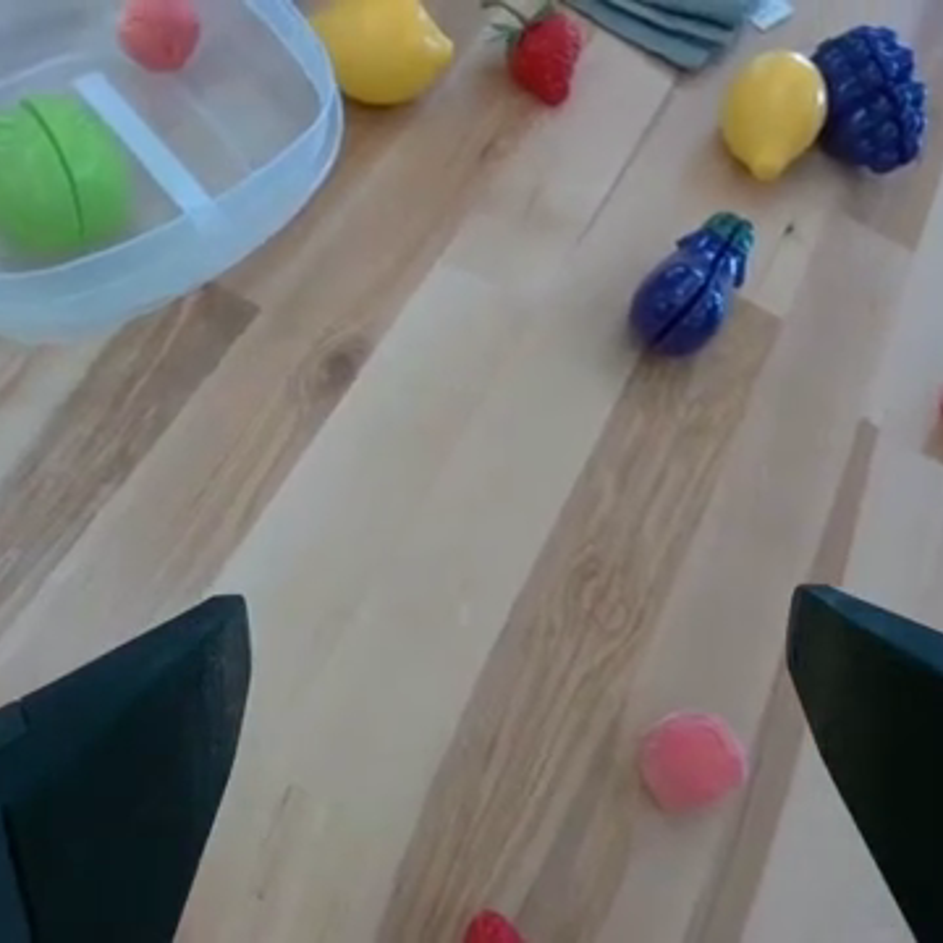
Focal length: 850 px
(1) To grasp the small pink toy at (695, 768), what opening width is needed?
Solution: 31 millimetres
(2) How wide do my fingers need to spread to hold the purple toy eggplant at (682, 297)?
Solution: 30 millimetres
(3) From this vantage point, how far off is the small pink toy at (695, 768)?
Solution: 256 millimetres
